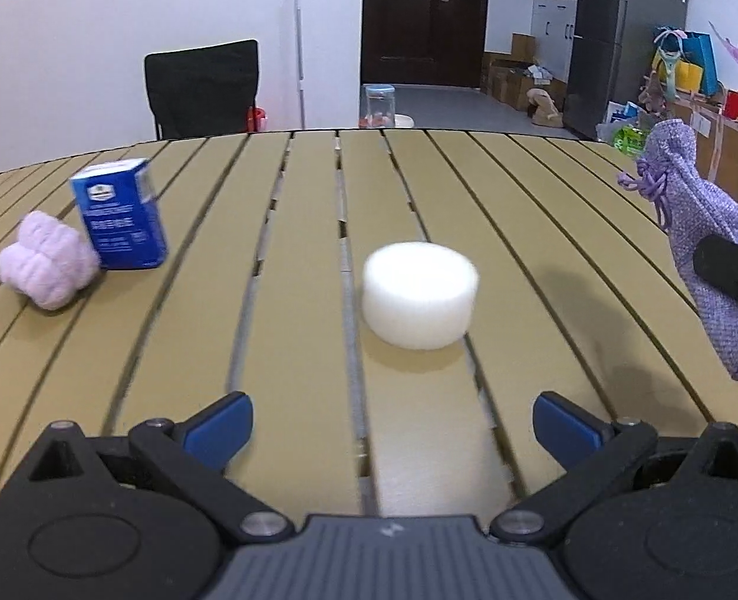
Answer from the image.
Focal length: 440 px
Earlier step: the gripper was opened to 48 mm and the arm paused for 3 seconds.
Q1. Is distance camera to the spot at (215,454) smaller than 200 millimetres?
A1. Yes

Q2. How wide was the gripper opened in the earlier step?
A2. The gripper was opened to 48 mm.

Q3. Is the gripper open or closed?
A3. Open

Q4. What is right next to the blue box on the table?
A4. A lumpy, soft-looking pink object

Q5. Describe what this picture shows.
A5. A gripper with blue pads faces a slatted tan table holding a round white object, a blue box and a lumpy pink item, with a purple fabric pouch at the right and a room behind.

